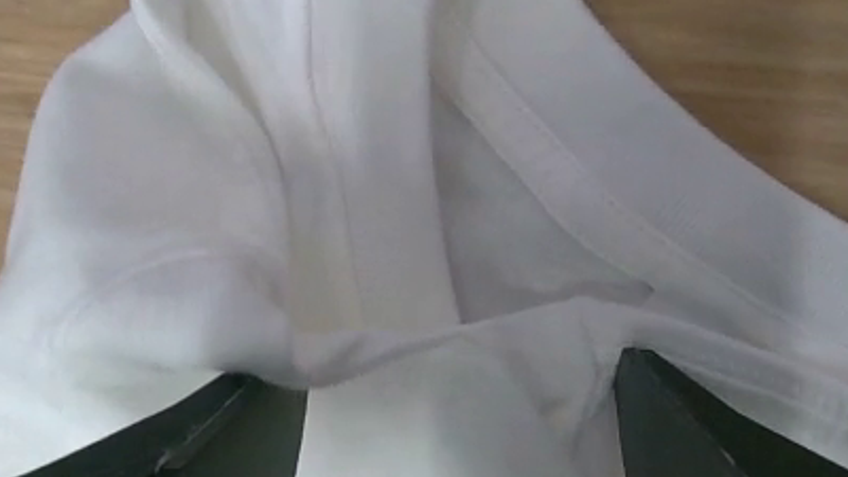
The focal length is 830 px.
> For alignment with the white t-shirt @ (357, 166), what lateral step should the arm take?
18 millimetres to the left
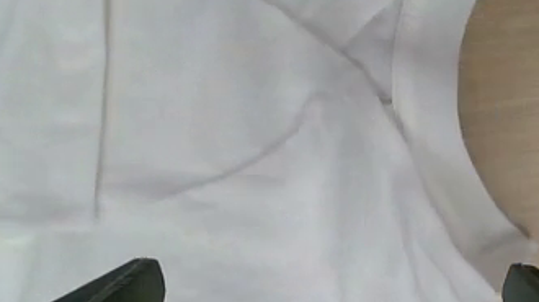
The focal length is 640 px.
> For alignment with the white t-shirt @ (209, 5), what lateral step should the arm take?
57 millimetres to the left
